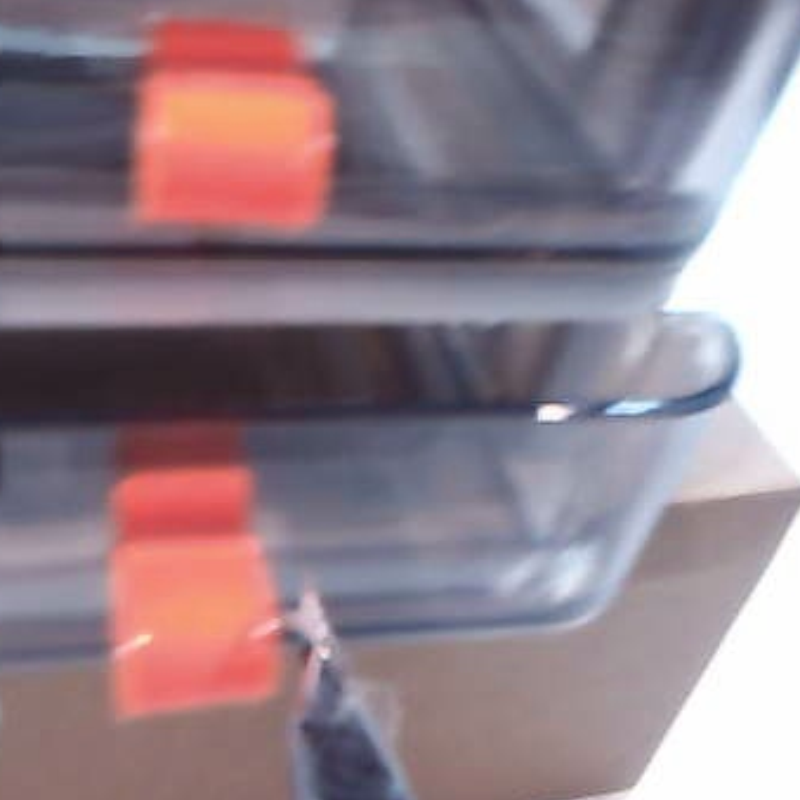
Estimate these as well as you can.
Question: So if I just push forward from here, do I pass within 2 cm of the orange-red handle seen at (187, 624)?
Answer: Yes

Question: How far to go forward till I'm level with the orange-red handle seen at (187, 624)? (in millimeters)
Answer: 15 mm

